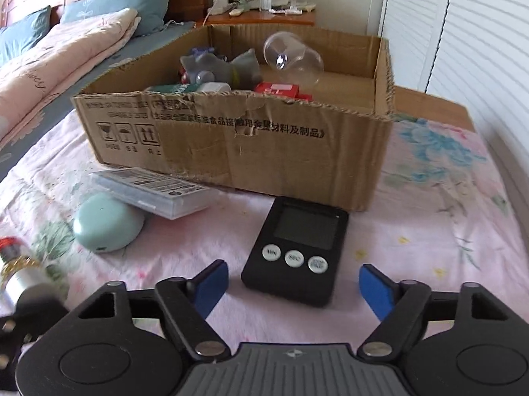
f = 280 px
The real-world width of the black timer is close to 2.0 inches.
Going straight from the black timer seen at (x=298, y=249) to the open cardboard box seen at (x=236, y=131) covers 3.2 inches.
The z-distance from the camera to the open cardboard box is 6.6 inches.
